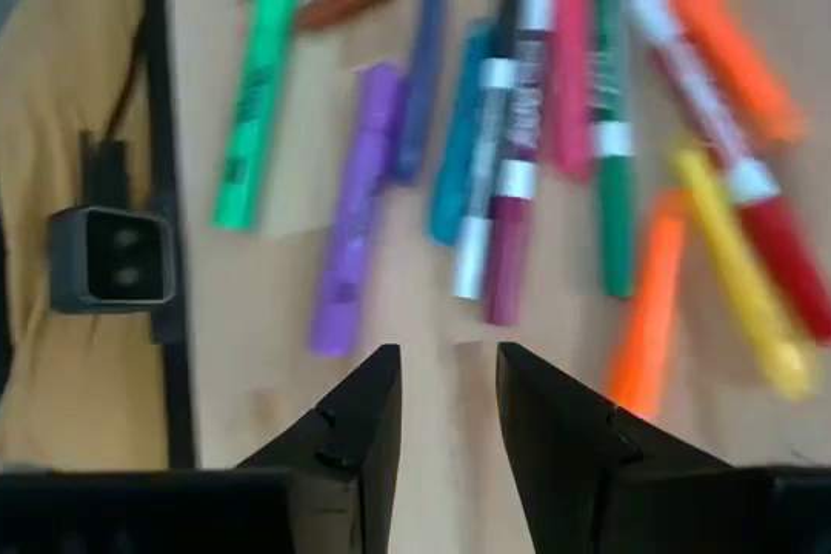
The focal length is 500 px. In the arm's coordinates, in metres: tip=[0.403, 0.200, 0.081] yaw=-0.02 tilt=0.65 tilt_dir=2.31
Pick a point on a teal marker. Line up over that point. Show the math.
Teal marker: pixel (265, 60)
Spot straight below the gripper: (540, 346)
Gap right in the image ~ -0.115 m
Gap up in the image ~ 0.128 m
Image right, in the arm's axes = (cos(yaw), sin(yaw)) = (cos(-0.02), sin(-0.02)) = (1.000, -0.020)
Image up, in the arm's axes = (-sin(yaw), cos(yaw)) = (0.020, 1.000)
Move = gap right * image right + gap up * image up = -0.115 * (1.000, -0.020) + 0.128 * (0.020, 1.000) = (-0.112, 0.130) m
New position = tip + move = (0.403, 0.200) + (-0.112, 0.130) = (0.291, 0.330) m
Distance to move = sqrt((-0.112)**2 + 0.130**2) = 0.172 m
Lined up to begin with (within 0.02 m)? 0.172 >= 0.02, so no
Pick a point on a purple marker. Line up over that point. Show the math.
Purple marker: pixel (347, 253)
Spot straight below the gripper: (540, 346)
Gap right in the image ~ -0.074 m
Gap up in the image ~ 0.038 m
Image right, in the arm's axes = (cos(yaw), sin(yaw)) = (cos(-0.02), sin(-0.02)) = (1.000, -0.020)
Image up, in the arm's axes = (-sin(yaw), cos(yaw)) = (0.020, 1.000)
Move = gap right * image right + gap up * image up = -0.074 * (1.000, -0.020) + 0.038 * (0.020, 1.000) = (-0.073, 0.039) m
New position = tip + move = (0.403, 0.200) + (-0.073, 0.039) = (0.330, 0.239) m
Distance to move = sqrt((-0.073)**2 + 0.039**2) = 0.083 m
Lined up to begin with (within 0.02 m)? 0.083 >= 0.02, so no
